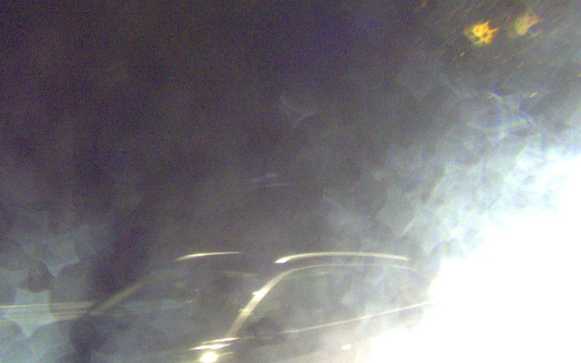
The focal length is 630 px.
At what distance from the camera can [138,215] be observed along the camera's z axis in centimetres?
1816

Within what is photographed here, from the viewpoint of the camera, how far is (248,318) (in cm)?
497

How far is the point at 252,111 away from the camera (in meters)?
16.9

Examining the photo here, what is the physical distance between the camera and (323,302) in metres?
4.40

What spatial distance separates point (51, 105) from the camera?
14.0 metres

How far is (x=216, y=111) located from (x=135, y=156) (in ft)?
9.03

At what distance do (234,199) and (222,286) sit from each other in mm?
14086

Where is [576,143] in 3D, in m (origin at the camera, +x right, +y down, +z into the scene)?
(15.78, -1.89, 39.90)

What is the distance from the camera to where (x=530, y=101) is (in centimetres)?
3801

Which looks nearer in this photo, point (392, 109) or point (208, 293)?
point (208, 293)

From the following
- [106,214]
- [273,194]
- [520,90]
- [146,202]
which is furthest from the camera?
[520,90]

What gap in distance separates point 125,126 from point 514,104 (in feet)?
85.4

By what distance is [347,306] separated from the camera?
14.2ft

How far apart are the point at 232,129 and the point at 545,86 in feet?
76.1

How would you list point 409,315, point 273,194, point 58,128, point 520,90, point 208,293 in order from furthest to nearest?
1. point 520,90
2. point 273,194
3. point 58,128
4. point 409,315
5. point 208,293

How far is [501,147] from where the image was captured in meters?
35.1

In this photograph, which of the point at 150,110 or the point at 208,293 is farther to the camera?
the point at 150,110

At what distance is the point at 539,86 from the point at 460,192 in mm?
9812

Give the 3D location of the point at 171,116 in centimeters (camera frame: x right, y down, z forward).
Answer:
(-343, -181, 1806)

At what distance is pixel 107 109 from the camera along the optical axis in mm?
16807

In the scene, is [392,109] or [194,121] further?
[392,109]

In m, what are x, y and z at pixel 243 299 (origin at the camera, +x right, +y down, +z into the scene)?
(-0.29, 0.69, 3.85)

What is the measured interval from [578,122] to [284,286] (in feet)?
112
